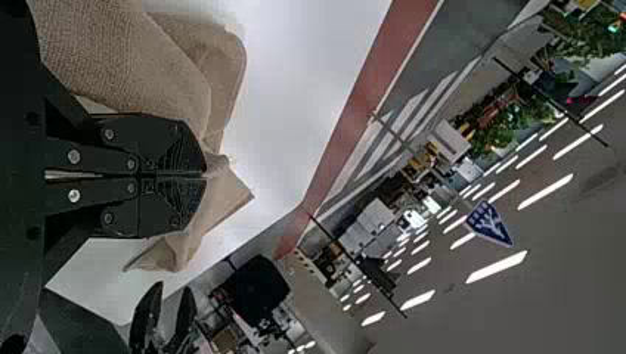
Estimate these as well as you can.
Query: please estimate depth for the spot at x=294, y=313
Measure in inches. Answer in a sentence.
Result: In this image, the depth of the spot at x=294, y=313 is roughly 257.9 in.
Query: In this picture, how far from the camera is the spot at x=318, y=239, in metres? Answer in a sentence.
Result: The spot at x=318, y=239 has a depth from the camera of 9.228 m.
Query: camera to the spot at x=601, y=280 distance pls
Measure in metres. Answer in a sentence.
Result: In this image, the depth of the spot at x=601, y=280 is roughly 2.949 m.
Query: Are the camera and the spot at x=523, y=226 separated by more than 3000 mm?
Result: yes
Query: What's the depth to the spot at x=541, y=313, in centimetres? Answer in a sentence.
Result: The spot at x=541, y=313 appears at a camera distance of 327.0 cm.
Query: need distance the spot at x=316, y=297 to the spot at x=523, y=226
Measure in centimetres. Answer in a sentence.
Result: The real-world distance between the spot at x=316, y=297 and the spot at x=523, y=226 is approximately 425.4 cm.
